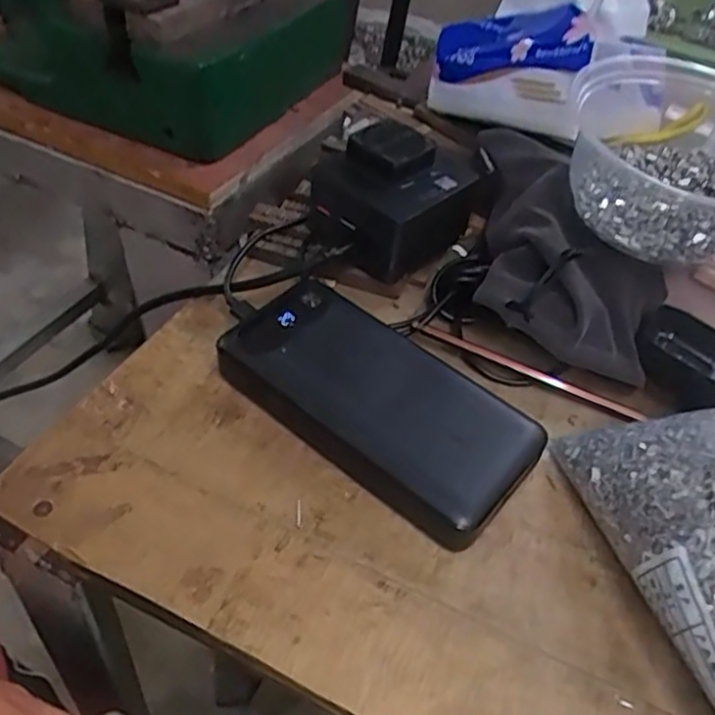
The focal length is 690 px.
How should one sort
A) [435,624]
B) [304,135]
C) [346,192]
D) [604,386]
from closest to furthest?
[435,624] < [604,386] < [346,192] < [304,135]

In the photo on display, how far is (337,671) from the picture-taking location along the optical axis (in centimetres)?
26.2

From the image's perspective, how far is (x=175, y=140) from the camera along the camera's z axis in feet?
1.802

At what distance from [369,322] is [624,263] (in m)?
0.137

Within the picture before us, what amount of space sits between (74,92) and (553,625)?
1.762ft

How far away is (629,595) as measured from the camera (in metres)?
0.294

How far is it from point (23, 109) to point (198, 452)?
16.88 inches

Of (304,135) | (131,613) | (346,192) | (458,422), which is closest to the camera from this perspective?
(458,422)

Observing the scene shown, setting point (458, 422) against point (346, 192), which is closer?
point (458, 422)

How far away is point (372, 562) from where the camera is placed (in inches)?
11.60

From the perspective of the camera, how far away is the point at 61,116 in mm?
577

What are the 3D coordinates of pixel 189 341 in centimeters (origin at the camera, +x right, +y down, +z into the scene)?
(-9.1, -0.9, 37.6)

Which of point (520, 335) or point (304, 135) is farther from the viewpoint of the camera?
point (304, 135)

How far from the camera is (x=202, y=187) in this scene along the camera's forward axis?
1.793ft

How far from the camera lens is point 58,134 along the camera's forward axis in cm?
57.8

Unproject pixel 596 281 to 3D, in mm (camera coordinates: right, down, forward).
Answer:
(128, -40, 369)

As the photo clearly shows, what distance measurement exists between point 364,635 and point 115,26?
0.471 metres

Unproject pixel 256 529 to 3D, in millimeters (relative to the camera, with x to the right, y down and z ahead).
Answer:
(-44, 75, 302)

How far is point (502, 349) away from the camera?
378mm

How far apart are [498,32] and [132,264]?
36.6 centimetres

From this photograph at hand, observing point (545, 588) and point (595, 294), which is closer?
point (545, 588)

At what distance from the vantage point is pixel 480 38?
1.622 feet

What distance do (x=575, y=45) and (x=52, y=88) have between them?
16.73 inches
